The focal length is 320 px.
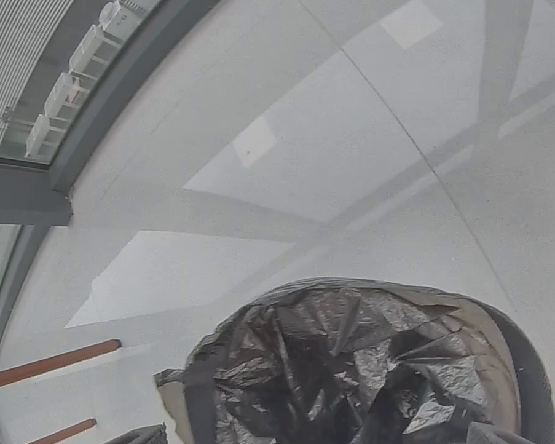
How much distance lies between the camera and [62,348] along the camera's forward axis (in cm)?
86.0

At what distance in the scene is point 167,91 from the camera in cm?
64.8

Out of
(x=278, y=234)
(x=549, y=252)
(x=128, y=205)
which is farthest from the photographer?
(x=128, y=205)

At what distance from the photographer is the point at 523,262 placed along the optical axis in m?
0.298

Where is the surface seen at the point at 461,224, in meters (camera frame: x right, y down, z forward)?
(0.217, -0.003, 0.343)

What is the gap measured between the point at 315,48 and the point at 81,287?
31.22 inches

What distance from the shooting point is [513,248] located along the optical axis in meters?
0.306

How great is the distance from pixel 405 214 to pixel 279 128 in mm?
233

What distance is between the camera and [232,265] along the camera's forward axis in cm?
51.7

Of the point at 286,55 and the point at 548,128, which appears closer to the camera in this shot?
the point at 548,128

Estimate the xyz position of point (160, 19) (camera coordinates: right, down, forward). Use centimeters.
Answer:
(-25.1, -42.7, 61.6)

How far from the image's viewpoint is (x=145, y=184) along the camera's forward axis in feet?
2.152

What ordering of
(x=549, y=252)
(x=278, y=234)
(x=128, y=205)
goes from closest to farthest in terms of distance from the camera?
(x=549, y=252), (x=278, y=234), (x=128, y=205)

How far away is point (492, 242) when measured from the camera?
12.59 inches

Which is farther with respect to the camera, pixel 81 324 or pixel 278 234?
pixel 81 324

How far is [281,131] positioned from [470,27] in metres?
0.305

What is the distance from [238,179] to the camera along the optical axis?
52.6cm

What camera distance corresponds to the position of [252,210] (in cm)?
50.5

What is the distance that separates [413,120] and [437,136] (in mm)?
38

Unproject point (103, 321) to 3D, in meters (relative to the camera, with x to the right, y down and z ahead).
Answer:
(-0.438, 0.230, 0.722)

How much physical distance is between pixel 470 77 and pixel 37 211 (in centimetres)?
96.4

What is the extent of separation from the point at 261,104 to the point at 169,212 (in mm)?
262
